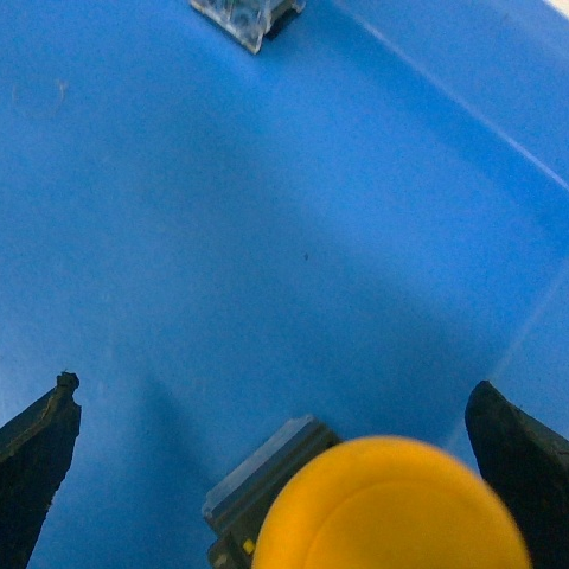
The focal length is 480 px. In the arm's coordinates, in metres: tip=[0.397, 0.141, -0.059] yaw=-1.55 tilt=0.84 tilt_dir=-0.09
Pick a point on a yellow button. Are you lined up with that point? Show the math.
Yellow button: pixel (389, 504)
Going straight down, the gripper lands at: (245, 414)
Offset right in the picture ~ 0.010 m
Offset up in the picture ~ -0.016 m
Picture right, in the arm's axes = (cos(yaw), sin(yaw)) = (cos(-1.55), sin(-1.55)) = (0.021, -1.000)
Picture up, in the arm's axes = (-sin(yaw), cos(yaw)) = (1.000, 0.021)
Move = offset right * picture right + offset up * picture up = 0.010 * (0.021, -1.000) + (-0.016) * (1.000, 0.021) = (-0.016, -0.010) m
Target = tip + move = (0.397, 0.141) + (-0.016, -0.010) = (0.381, 0.131) m
Distance to move = sqrt((-0.016)**2 + (-0.010)**2) = 0.019 m
Lined up (within 0.02 m)? 0.019 < 0.02, so yes
